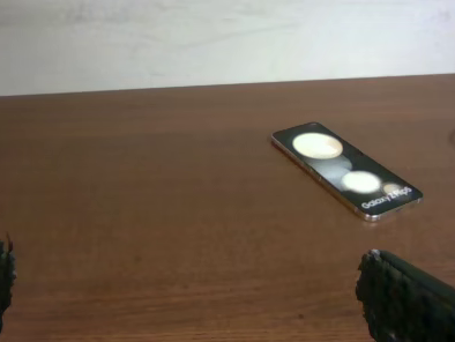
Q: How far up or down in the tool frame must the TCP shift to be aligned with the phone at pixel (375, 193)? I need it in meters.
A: 0.139 m down
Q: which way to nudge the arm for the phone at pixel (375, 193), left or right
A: Right
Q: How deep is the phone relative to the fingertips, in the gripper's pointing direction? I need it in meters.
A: 0.230 m
